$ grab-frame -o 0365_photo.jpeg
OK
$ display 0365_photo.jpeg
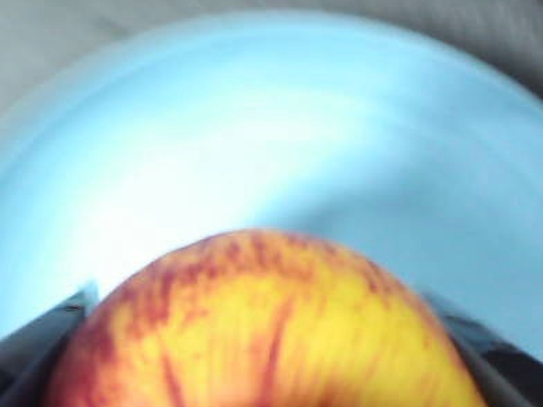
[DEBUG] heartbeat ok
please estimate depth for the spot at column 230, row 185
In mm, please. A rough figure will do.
181mm
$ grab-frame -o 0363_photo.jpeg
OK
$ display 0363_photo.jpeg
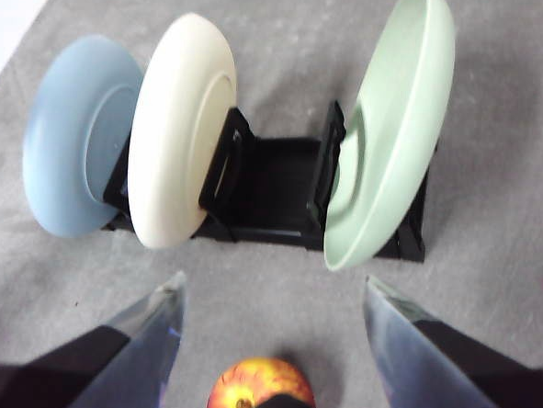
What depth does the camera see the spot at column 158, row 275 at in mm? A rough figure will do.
436mm
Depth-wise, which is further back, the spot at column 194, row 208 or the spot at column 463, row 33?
the spot at column 463, row 33
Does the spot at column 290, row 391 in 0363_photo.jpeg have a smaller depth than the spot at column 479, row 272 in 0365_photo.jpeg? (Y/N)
N
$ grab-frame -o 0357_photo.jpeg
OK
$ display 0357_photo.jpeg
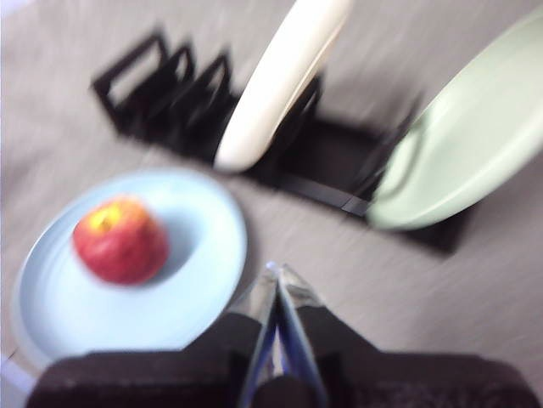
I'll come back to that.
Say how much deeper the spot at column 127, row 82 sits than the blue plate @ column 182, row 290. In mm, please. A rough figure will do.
201mm
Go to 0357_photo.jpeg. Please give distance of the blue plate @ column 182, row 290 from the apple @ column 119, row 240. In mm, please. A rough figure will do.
74mm
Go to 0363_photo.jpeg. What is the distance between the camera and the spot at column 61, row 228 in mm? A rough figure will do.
380mm
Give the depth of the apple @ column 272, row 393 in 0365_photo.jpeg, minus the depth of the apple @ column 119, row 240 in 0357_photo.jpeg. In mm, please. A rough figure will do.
-226mm
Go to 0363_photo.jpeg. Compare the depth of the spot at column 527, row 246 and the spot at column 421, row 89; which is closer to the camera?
the spot at column 421, row 89
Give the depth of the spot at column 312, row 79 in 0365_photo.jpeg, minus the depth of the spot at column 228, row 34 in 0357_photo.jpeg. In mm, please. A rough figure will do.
-428mm
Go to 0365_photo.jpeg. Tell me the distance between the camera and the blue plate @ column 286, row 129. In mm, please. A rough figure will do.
180mm
